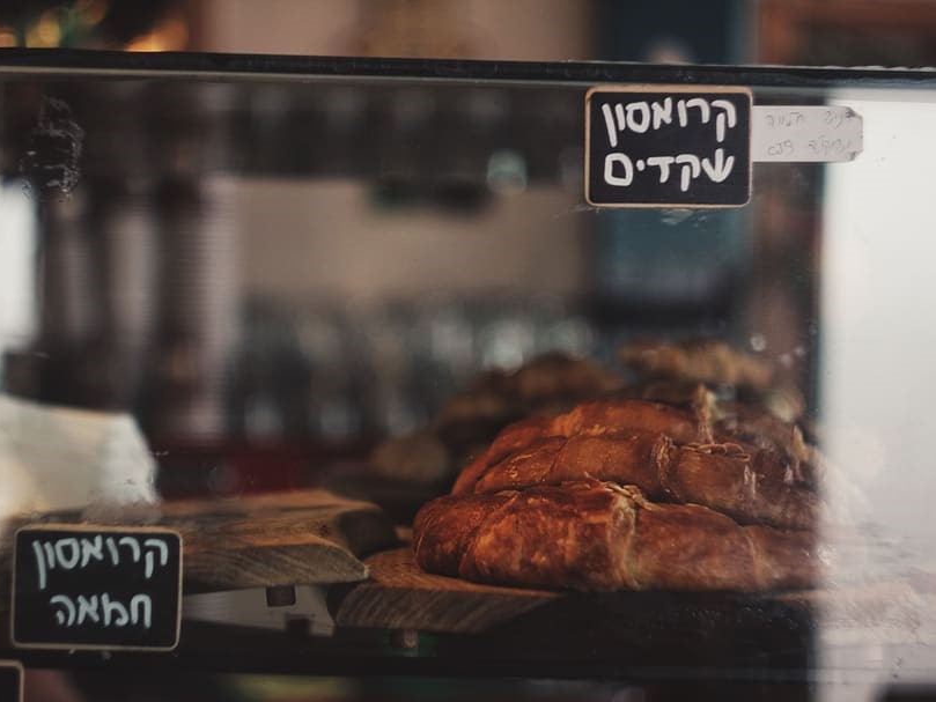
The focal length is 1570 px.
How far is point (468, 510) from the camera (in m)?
0.656
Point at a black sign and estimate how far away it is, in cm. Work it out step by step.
Location: (96, 588)
Edges: (12, 588), (182, 588)
Span in pixels = 182 - 12 = 170 px
Actual span ≈ 6.9 cm
Depth = focal length * actual span / span in pixels = 1570 * 6.9 / 170 = 63.7 cm
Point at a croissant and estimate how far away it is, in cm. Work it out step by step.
Location: (604, 542)
Edges: (413, 529), (812, 556)
Span in pixels = sqrt((812 - 413)^2 + (556 - 529)^2) = 400 px
Actual span ≈ 16.1 cm
Depth = focal length * actual span / span in pixels = 1570 * 16.1 / 400 = 63.2 cm
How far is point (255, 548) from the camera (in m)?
0.663
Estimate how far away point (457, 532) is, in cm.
65.2
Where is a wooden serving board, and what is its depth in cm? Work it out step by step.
Location: (430, 599)
Edges: (347, 595), (562, 597)
Span in pixels = sqrt((562 - 347)^2 + (597 - 595)^2) = 215 px
Actual span ≈ 8.8 cm
Depth = focal length * actual span / span in pixels = 1570 * 8.8 / 215 = 64.3 cm
